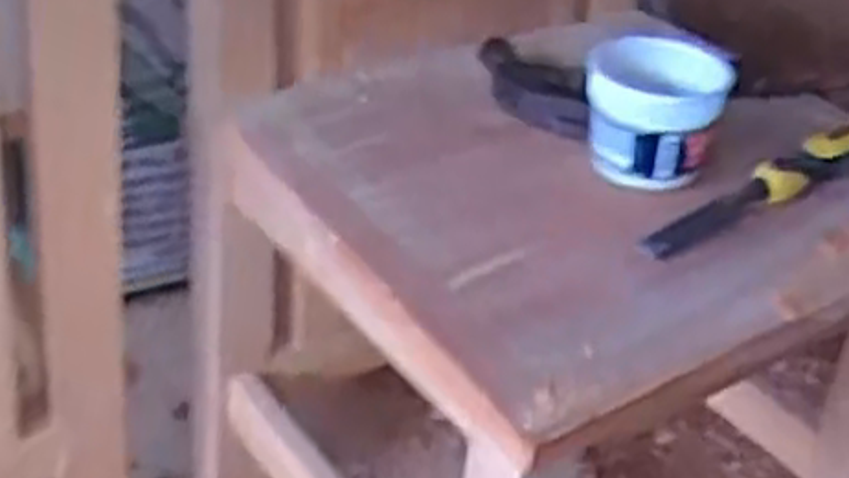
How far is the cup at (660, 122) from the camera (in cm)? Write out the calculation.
Opposite edges: (659, 35), (659, 191)
Actual span ≈ 10.5 cm
Span in pixels = 191 − 35 = 156 px
Focal length ≈ 1270 px
Distance from the camera = focal length × actual span / span in pixels = 1270 × 10.5 / 156 = 85.5 cm
